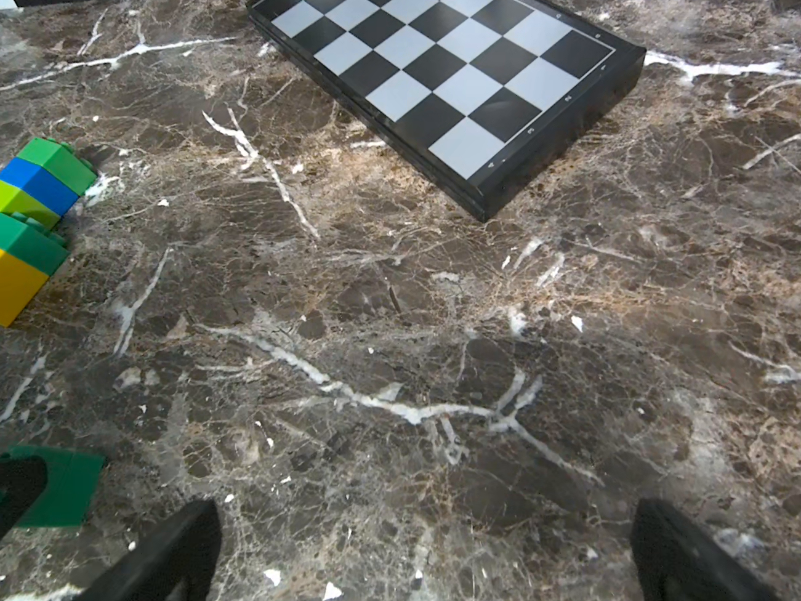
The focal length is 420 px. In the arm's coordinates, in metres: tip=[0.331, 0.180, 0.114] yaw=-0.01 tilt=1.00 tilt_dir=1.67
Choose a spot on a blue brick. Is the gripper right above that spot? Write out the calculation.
Blue brick: at (22, 173)
Where the gripper would land: (461, 532)
Error right in the image ~ -0.295 m
Error up in the image ~ 0.202 m
Image right, in the arm's axes = (cos(yaw), sin(yaw)) = (cos(-0.01), sin(-0.01)) = (1.000, -0.010)
Image up, in the arm's axes = (-sin(yaw), cos(yaw)) = (0.010, 1.000)
Move = error right * image right + error up * image up = -0.295 * (1.000, -0.010) + 0.202 * (0.010, 1.000) = (-0.293, 0.205) m
New position = tip + move = (0.331, 0.180) + (-0.293, 0.205) = (0.038, 0.385) m
Length of the move = sqrt((-0.293)**2 + 0.205**2) = 0.358 m
Lined up (within 0.02 m)? 0.358 >= 0.02, so no
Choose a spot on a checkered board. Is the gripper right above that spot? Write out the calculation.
Checkered board: at (470, 70)
Where the gripper would land: (461, 532)
Error right in the image ~ 0.019 m
Error up in the image ~ 0.243 m
Image right, in the arm's axes = (cos(yaw), sin(yaw)) = (cos(-0.01), sin(-0.01)) = (1.000, -0.010)
Image up, in the arm's axes = (-sin(yaw), cos(yaw)) = (0.010, 1.000)
Move = error right * image right + error up * image up = 0.019 * (1.000, -0.010) + 0.243 * (0.010, 1.000) = (0.021, 0.243) m
New position = tip + move = (0.331, 0.180) + (0.021, 0.243) = (0.352, 0.423) m
Length of the move = sqrt(0.021**2 + 0.243**2) = 0.244 m
Lined up (within 0.02 m)? 0.244 >= 0.02, so no
